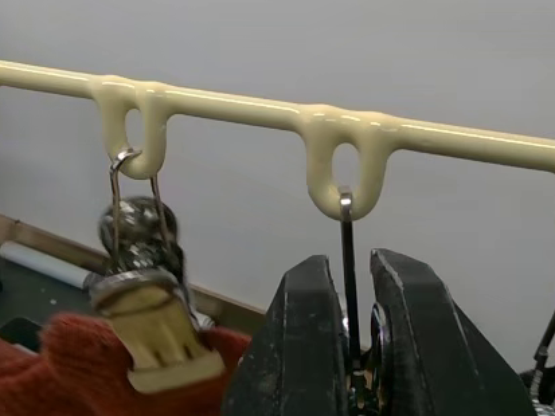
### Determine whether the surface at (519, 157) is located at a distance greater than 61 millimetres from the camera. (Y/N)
Y

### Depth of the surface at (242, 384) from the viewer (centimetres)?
~6.9 centimetres

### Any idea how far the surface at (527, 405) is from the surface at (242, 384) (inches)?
~1.4 inches

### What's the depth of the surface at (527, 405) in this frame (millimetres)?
~62 millimetres

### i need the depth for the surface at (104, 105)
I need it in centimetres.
~12.4 centimetres

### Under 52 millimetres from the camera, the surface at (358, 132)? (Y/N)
N

